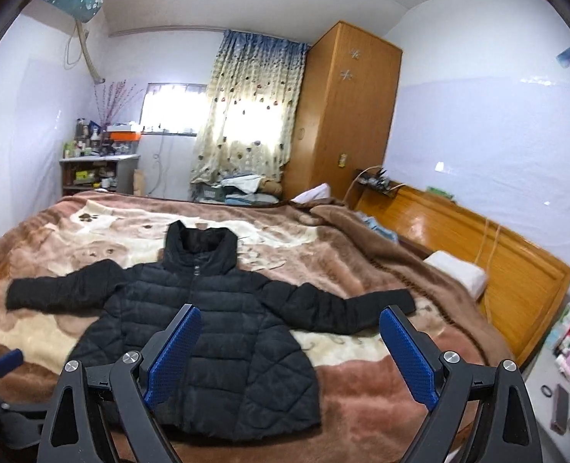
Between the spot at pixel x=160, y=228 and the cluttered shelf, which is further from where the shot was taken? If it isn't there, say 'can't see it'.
cluttered shelf
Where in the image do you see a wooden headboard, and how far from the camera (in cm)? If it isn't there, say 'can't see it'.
x=482, y=247, 75.3 centimeters
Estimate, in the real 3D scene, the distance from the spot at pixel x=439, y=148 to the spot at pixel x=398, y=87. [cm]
73.7
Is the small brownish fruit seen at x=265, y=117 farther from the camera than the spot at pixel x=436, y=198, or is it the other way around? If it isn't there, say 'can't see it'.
can't see it
